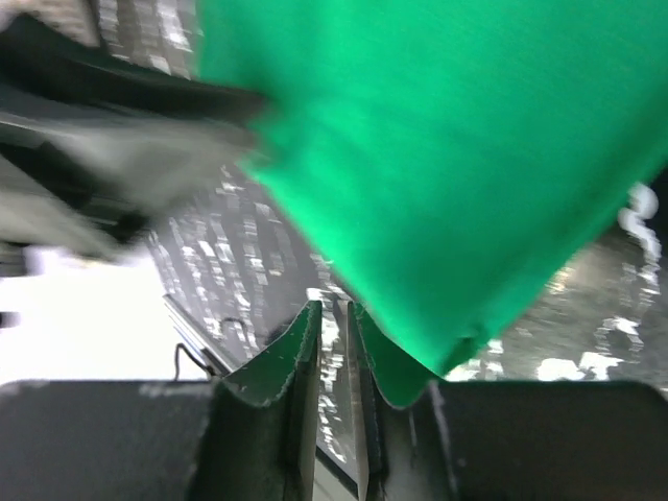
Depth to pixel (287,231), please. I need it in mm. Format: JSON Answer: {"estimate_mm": 296}
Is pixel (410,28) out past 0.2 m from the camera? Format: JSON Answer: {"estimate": false}
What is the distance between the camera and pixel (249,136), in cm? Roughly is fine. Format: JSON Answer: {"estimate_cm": 16}
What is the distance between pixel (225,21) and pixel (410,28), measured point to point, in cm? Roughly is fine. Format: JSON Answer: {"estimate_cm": 13}
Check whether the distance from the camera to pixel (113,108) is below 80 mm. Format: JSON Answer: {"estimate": false}
